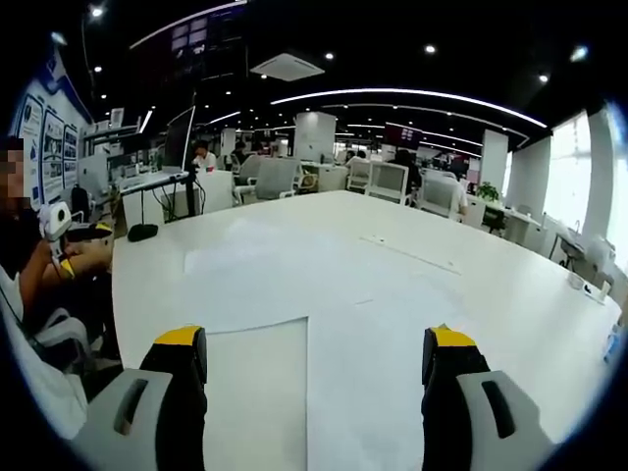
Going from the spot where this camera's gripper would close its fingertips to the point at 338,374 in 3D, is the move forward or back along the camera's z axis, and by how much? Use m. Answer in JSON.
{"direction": "forward", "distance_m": 0.055}

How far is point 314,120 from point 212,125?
2.912 meters

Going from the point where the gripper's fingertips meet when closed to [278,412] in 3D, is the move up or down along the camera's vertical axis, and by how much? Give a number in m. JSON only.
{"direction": "down", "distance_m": 0.104}

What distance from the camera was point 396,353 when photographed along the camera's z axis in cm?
20.6

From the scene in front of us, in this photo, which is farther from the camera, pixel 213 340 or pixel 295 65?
pixel 295 65

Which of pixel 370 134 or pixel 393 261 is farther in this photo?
pixel 370 134

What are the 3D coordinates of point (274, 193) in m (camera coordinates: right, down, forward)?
(-0.435, -0.481, 2.171)

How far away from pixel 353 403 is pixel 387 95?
5742mm

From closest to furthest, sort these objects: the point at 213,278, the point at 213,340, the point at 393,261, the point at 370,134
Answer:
1. the point at 213,340
2. the point at 213,278
3. the point at 393,261
4. the point at 370,134

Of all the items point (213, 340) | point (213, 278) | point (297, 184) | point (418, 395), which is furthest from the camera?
point (297, 184)

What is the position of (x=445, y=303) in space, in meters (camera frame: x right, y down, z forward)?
(0.227, 0.113, 0.291)

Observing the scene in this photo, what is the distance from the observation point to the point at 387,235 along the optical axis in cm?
57.4

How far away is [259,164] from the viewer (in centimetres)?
285.7

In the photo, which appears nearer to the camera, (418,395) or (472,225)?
(418,395)

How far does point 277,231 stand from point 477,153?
6.420 m

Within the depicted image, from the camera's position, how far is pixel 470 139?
13.543 feet

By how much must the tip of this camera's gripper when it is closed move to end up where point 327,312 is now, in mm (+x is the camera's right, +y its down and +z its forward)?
(7, 49, 148)

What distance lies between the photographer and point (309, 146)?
16.335 feet

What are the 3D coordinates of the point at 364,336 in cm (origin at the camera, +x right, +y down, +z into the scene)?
(6.3, 12.4, 23.6)

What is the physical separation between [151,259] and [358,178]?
367.5cm

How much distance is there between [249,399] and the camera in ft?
0.474

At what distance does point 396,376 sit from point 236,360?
0.579 ft

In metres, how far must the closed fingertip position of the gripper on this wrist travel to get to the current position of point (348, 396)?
0.107

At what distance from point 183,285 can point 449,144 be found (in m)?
6.445

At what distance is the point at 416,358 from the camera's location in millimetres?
196

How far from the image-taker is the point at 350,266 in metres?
0.399

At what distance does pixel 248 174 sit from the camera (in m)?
2.890
